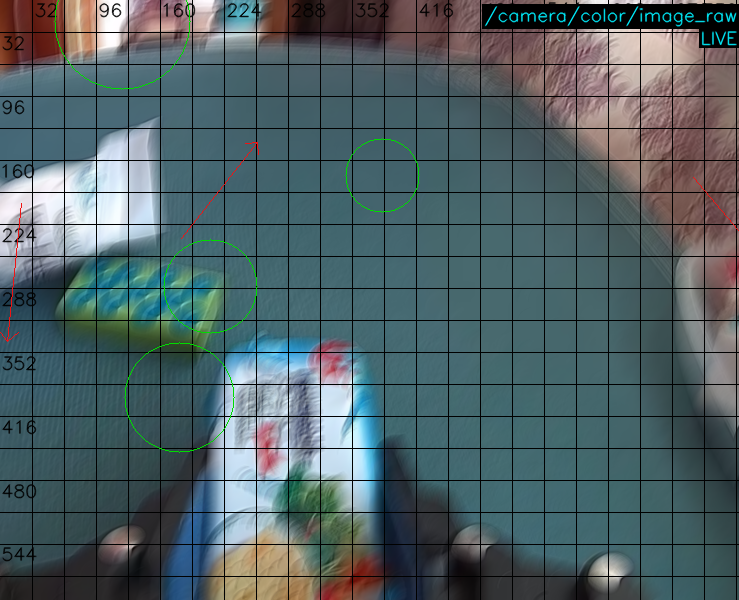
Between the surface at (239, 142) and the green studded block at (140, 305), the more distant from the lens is the surface at (239, 142).
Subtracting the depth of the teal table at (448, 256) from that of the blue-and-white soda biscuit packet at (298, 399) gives -12.7cm.
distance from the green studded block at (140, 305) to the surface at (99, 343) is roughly 2.5cm
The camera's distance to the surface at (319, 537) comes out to 9.0cm.
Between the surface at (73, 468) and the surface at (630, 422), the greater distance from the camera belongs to the surface at (630, 422).
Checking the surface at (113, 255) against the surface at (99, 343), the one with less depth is the surface at (99, 343).
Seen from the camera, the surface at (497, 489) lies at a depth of 15.5cm.
